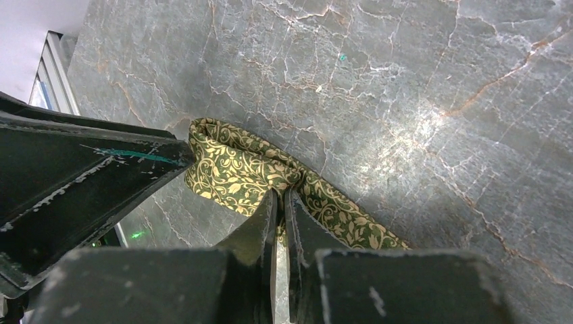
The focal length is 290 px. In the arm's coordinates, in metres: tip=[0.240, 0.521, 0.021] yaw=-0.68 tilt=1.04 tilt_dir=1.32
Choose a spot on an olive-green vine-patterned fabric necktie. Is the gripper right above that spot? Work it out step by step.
Olive-green vine-patterned fabric necktie: at (241, 167)
Spot straight below the gripper: (293, 194)
Gap right in the image ≈ -0.015 m
Gap up in the image ≈ 0.015 m
Image right, in the arm's axes = (cos(yaw), sin(yaw)) = (cos(-0.68), sin(-0.68)) = (0.778, -0.629)
Image up, in the arm's axes = (-sin(yaw), cos(yaw)) = (0.629, 0.778)
Move = gap right · image right + gap up · image up = -0.015 · (0.778, -0.629) + 0.015 · (0.629, 0.778) = (-0.002, 0.021) m
New position = tip + move = (0.240, 0.521) + (-0.002, 0.021) = (0.238, 0.542) m
Length of the move = √((-0.002)² + 0.021²) = 0.021 m
Lined up (within 0.02 m)? 0.021 ≥ 0.02, so no
